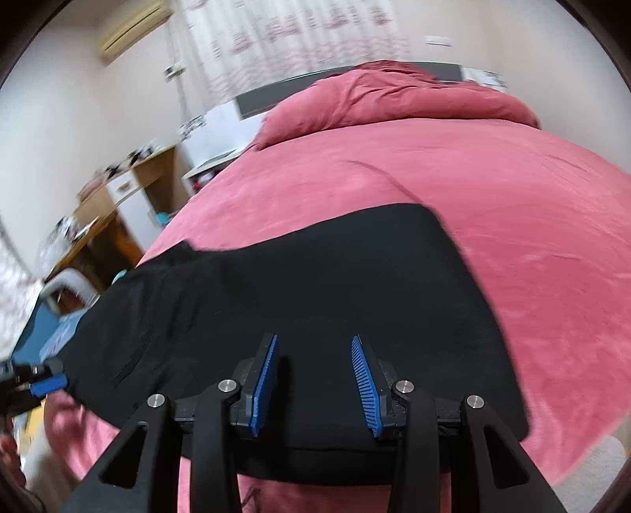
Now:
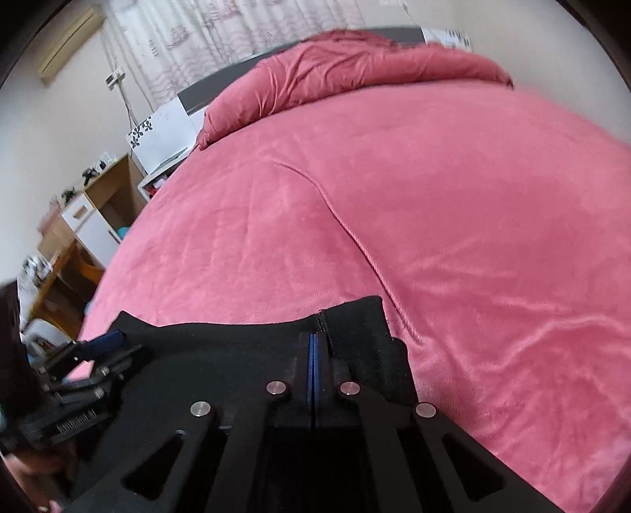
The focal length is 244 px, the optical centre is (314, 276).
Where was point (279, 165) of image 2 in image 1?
[348, 162]
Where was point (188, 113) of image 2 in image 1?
[244, 116]
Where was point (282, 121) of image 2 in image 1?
[339, 134]
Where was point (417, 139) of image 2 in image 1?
[455, 157]
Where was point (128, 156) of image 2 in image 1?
[175, 148]
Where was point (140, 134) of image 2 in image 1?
[193, 128]
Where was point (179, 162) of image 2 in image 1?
[229, 160]
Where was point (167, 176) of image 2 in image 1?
[215, 172]
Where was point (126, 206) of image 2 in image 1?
[165, 194]
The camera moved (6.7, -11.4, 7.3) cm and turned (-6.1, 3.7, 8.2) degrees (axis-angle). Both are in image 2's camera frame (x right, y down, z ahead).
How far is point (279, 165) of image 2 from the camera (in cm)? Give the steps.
In image 1: (348, 162)
Lens distortion: too large to triangulate
Estimated depth ≈ 39.9 cm
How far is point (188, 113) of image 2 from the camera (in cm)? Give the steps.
In image 1: (244, 116)
Lens distortion: too large to triangulate
Estimated depth ≈ 129.1 cm
